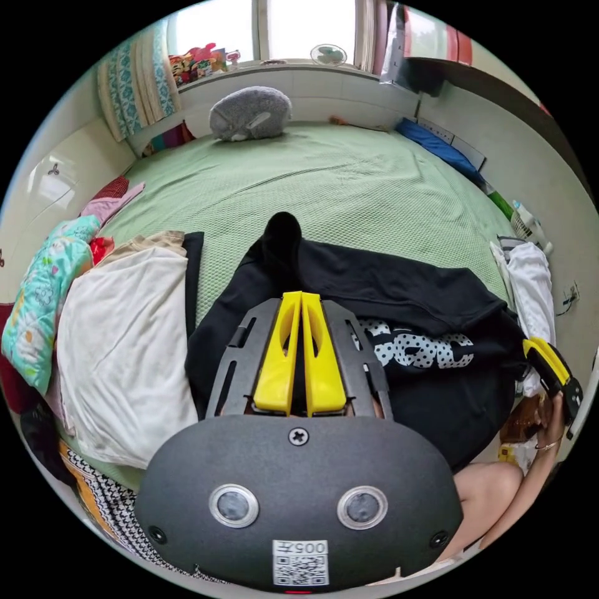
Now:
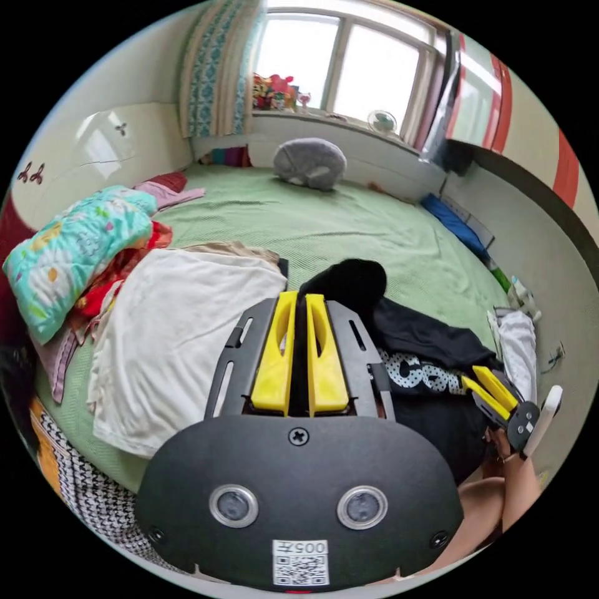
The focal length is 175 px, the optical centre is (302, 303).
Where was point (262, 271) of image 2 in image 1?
[153, 262]
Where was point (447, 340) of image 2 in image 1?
[435, 292]
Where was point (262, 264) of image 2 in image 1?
[155, 253]
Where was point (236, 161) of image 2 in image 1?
[177, 139]
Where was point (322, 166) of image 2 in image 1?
[262, 113]
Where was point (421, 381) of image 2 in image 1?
[392, 360]
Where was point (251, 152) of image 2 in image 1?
[189, 126]
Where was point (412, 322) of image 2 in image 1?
[379, 270]
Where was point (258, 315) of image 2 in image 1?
moved
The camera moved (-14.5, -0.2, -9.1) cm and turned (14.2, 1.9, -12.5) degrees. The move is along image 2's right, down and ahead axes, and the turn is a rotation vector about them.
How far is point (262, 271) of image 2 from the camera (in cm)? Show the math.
In image 1: (153, 262)
Lens distortion: too large to triangulate
Estimated depth: about 30.0 cm
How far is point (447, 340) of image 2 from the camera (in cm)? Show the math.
In image 1: (435, 292)
Lens distortion: too large to triangulate
Estimated depth: about 35.2 cm
